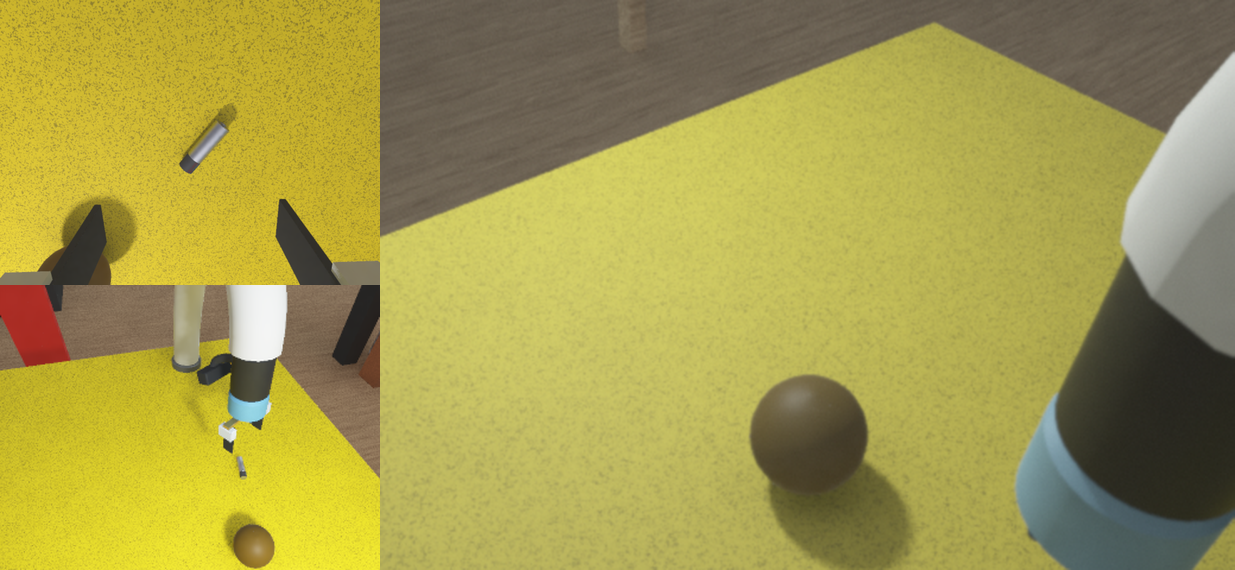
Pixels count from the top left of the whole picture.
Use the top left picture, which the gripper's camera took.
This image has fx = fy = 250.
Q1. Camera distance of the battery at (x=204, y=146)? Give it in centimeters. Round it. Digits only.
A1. 20

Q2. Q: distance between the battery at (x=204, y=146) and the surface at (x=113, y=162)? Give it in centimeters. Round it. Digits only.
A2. 8

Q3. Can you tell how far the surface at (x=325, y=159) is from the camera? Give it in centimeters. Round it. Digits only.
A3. 22

